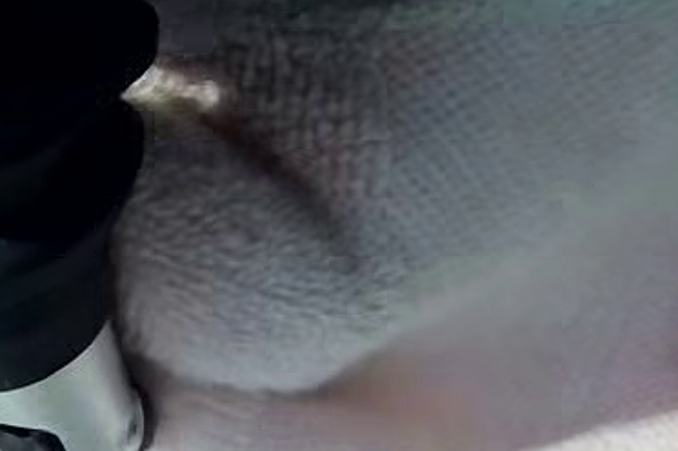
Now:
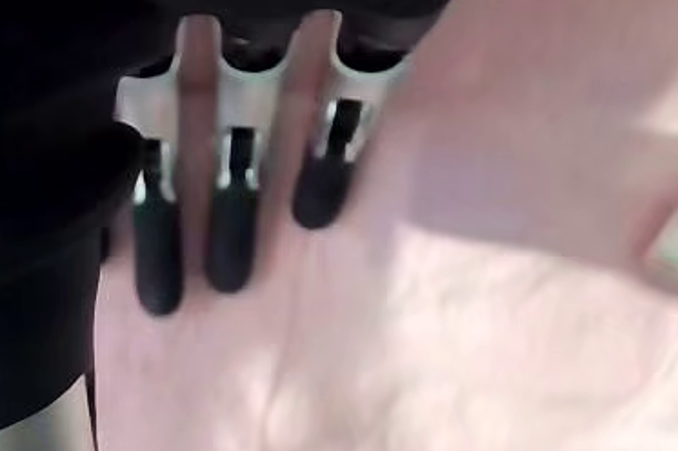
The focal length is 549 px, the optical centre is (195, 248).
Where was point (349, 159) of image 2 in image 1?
moved
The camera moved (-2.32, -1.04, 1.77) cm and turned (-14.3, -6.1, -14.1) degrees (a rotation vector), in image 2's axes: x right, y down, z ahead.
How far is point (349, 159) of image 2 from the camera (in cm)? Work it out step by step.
Same point in image 1: it moved, so can't triangulate
Depth ≈ 14.5 cm
